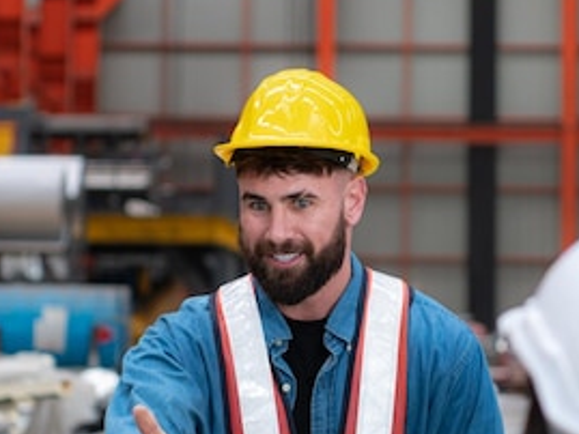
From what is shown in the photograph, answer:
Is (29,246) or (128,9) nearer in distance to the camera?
(29,246)

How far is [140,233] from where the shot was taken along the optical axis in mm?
14802

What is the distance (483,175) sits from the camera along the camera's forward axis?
24335 mm

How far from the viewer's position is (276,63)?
81.4 ft

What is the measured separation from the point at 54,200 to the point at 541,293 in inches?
384

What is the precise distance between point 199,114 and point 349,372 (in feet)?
71.7

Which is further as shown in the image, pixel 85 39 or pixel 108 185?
pixel 85 39

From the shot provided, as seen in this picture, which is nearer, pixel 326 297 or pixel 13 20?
pixel 326 297

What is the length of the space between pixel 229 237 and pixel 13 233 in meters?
3.91

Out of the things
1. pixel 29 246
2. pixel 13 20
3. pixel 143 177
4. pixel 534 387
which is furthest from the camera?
pixel 13 20

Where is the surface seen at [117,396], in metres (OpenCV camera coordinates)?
(-0.31, 0.32, 3.06)

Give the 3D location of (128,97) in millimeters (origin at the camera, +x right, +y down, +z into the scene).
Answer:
(-2370, -1754, 25181)

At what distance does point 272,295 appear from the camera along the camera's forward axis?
323cm

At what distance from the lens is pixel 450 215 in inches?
967

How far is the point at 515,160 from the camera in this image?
24393 mm

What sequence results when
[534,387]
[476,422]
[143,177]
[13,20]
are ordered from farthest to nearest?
[13,20] → [143,177] → [476,422] → [534,387]

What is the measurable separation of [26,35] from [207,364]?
18.8m

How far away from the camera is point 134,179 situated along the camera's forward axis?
48.9 ft

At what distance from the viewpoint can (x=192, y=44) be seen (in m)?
25.2

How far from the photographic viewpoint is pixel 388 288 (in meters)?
3.26

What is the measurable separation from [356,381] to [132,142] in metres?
13.6

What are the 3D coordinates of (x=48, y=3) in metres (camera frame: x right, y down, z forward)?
(-3.33, -2.96, 23.67)

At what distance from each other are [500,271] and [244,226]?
69.9 feet
